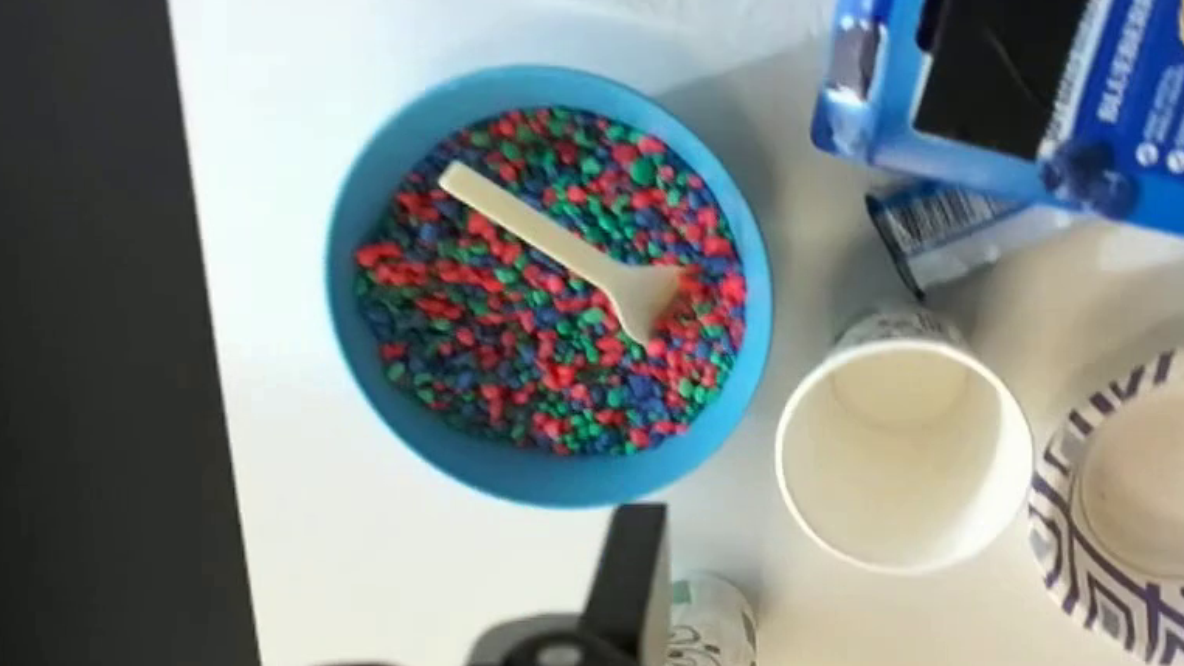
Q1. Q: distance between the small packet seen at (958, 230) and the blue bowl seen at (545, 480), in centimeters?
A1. 20.0 cm

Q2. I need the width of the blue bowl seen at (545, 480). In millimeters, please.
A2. 175 mm

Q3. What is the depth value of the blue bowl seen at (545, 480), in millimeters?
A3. 473 mm

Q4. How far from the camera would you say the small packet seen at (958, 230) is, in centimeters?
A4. 46.9 cm

